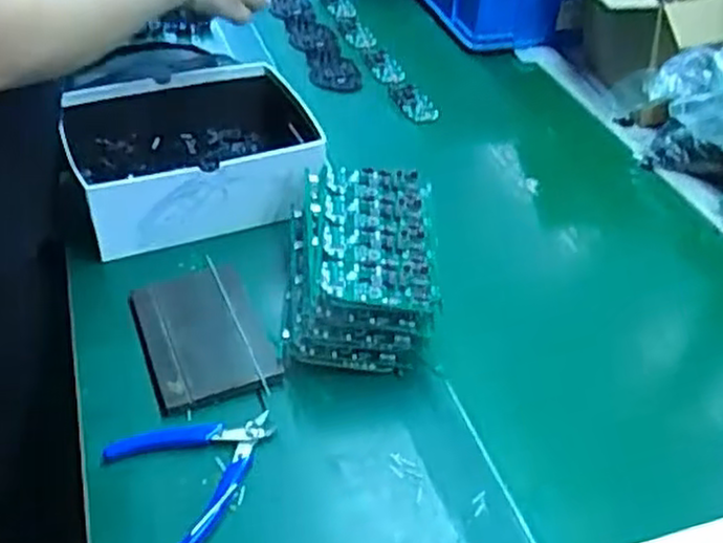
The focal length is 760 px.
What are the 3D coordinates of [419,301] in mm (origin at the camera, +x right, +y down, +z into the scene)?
(47, 24, 619)

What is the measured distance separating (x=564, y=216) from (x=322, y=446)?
588 mm

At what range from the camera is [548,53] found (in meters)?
1.227

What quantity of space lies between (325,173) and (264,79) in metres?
0.214

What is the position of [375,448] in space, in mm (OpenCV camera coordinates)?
(11, 138, 598)

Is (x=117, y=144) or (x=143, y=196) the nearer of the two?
(x=143, y=196)

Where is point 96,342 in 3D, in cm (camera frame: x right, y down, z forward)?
(-23.2, 6.2, 67.0)

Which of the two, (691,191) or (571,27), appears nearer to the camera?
(691,191)

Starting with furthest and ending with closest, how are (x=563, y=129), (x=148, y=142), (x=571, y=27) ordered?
(x=571, y=27), (x=563, y=129), (x=148, y=142)

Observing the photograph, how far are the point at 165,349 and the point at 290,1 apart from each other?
0.827 meters

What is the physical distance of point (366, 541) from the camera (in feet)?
1.771

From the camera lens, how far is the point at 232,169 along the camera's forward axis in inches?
29.04

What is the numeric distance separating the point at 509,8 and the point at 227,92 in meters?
0.562

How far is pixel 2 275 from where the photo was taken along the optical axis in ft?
2.416

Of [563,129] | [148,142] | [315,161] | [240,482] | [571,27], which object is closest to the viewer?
[240,482]

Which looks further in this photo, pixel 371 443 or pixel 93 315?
pixel 93 315

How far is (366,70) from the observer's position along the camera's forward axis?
3.641ft

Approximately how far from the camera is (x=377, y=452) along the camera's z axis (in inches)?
23.42

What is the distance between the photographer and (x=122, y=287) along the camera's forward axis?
2.365 ft

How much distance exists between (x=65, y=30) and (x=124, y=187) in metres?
0.191

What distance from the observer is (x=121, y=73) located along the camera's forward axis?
90.7cm

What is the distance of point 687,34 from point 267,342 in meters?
0.706

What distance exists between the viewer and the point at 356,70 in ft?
3.635
